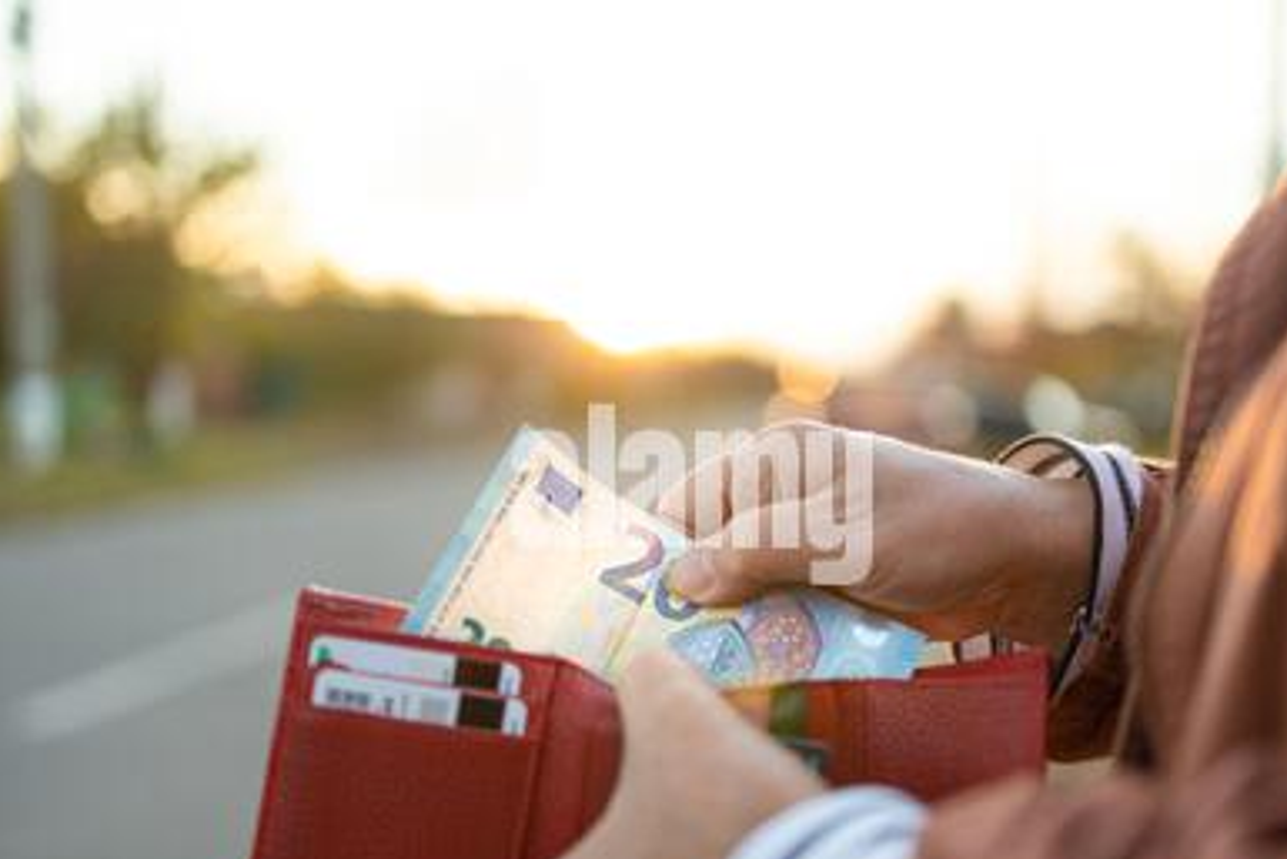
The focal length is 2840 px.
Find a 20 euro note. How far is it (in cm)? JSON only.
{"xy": [620, 589], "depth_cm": 72.3}
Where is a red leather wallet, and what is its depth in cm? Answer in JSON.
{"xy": [523, 797], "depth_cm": 61.0}
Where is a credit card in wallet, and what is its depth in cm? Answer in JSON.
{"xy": [416, 703], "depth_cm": 62.0}
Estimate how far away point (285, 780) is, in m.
0.619
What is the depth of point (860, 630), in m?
0.705
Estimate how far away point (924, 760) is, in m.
0.629
